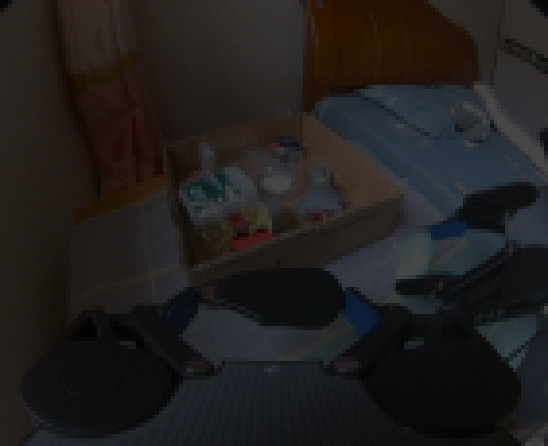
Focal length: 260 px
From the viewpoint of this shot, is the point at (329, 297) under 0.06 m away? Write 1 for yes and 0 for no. 0
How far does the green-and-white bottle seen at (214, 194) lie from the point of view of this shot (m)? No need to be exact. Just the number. 0.28
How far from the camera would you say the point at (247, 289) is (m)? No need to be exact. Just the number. 0.14
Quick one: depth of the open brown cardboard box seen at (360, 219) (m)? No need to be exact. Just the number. 0.25
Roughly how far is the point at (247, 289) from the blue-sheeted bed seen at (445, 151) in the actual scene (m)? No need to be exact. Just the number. 0.91
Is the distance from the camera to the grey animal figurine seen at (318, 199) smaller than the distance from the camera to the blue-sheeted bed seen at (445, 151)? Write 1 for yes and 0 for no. 1
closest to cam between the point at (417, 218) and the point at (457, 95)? point at (417, 218)
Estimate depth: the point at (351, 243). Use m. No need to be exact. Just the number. 0.28
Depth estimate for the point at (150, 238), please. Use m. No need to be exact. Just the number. 0.32
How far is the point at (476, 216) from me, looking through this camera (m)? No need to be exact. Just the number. 0.17
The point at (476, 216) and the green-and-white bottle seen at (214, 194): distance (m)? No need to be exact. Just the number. 0.27
